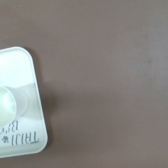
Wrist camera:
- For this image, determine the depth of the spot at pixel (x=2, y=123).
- Roughly 39.7 cm.
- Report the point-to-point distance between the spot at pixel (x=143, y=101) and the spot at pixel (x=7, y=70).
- Roughly 28.4 cm.
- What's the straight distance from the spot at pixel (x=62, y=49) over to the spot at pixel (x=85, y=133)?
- Roughly 17.7 cm.
